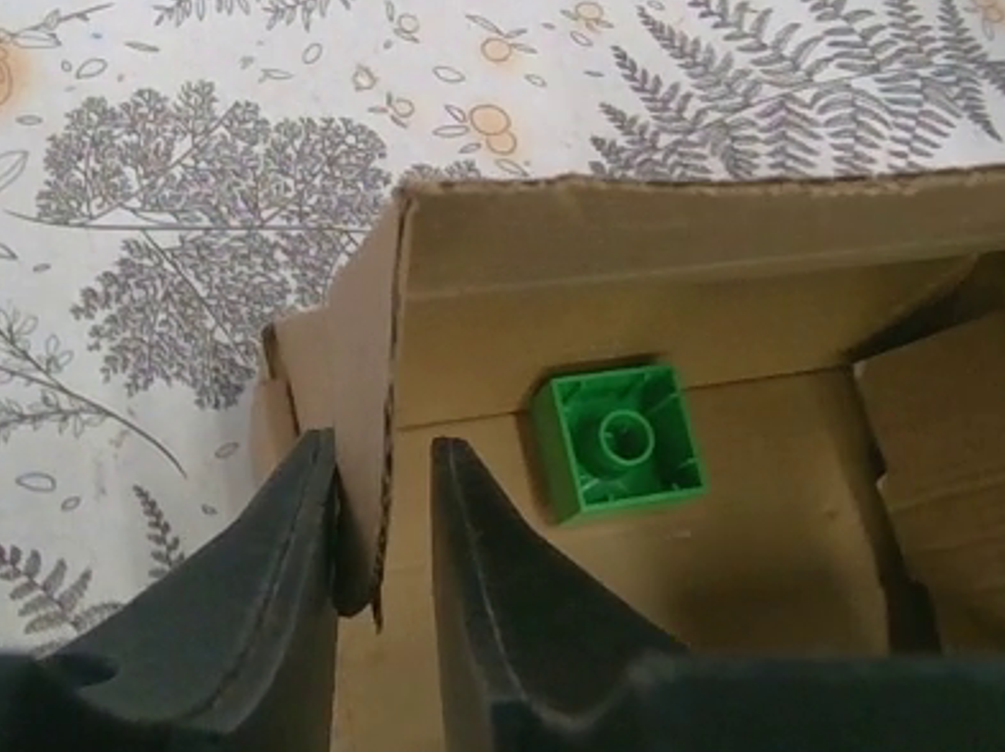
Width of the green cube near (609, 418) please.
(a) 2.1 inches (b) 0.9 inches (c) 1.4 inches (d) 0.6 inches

c

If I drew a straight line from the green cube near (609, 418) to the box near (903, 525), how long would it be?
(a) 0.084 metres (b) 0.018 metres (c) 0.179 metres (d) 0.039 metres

a

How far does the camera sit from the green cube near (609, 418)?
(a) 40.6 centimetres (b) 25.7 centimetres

b

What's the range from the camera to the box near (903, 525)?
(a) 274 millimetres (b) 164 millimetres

a

